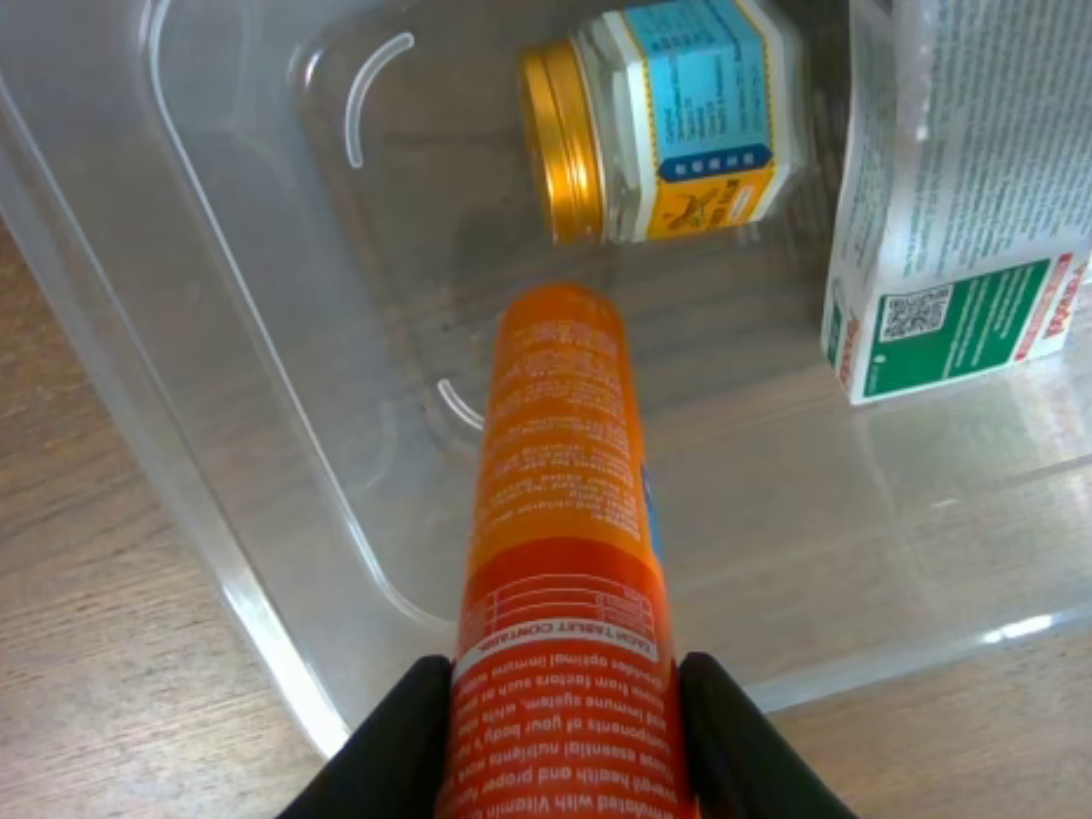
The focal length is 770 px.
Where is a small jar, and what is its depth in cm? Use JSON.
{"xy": [669, 142], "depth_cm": 13.6}
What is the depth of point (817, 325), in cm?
19.8
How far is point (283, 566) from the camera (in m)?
0.216
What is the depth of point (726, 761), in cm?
6.9
